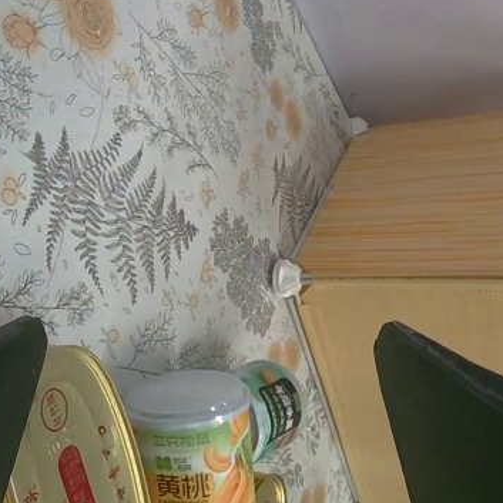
What's the distance to the white lid @ (x=193, y=398) from the camera position?
A) 61.6cm B) 30.9cm
Answer: B) 30.9cm
teleop check: sideways distance from claw to the white lid @ (x=193, y=398) (cm)?
Answer: left 1.0cm
Tell me the sideways offset of the gold oval tin @ (x=79, y=486) relative to the end effector.
A) right 5.9cm B) left 5.9cm
Answer: B) left 5.9cm
